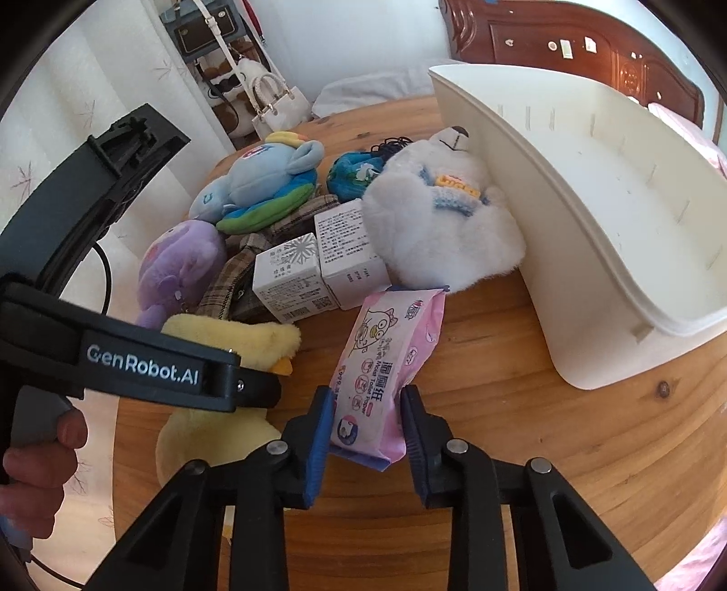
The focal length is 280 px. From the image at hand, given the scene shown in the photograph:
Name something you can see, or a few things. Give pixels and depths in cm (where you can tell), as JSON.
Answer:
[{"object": "white bin", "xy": [585, 218], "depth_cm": 6.2}, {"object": "white curtain", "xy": [59, 137]}, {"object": "white plush toy", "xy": [454, 188], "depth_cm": 12.1}, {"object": "pink wipes pack", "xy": [387, 363], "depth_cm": 11.0}]

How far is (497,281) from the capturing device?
155 mm

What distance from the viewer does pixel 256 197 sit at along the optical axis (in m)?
0.182

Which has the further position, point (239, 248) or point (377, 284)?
point (239, 248)

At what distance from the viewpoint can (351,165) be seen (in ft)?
0.634

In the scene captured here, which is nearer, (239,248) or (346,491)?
(346,491)

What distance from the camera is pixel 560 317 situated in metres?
0.101

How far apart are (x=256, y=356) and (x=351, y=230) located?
0.087m

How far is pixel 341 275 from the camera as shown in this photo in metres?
0.144

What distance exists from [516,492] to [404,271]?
0.349 feet

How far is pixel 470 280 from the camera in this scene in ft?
0.429

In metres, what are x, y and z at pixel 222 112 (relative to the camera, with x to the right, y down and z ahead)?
(-0.418, -0.599, 0.557)

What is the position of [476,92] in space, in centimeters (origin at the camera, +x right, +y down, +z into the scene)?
(11.6, -24.5, 21.0)

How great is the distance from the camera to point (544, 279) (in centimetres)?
11.1

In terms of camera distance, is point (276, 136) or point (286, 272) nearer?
point (286, 272)

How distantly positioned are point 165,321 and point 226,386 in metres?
0.122

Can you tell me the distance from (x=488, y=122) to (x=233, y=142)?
2.811 ft

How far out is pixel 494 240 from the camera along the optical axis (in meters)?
0.115
